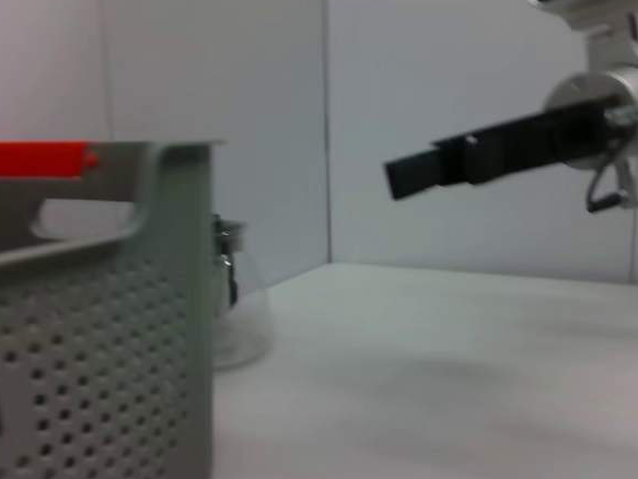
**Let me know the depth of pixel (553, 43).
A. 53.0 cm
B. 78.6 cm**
B. 78.6 cm

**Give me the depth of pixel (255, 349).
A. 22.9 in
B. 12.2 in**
A. 22.9 in

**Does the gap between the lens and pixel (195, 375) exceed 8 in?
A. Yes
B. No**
A. Yes

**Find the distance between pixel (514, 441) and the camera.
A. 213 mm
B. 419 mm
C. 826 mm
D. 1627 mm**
B. 419 mm

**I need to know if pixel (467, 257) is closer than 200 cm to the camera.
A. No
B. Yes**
B. Yes

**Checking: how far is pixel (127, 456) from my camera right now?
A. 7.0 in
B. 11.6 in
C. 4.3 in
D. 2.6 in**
B. 11.6 in

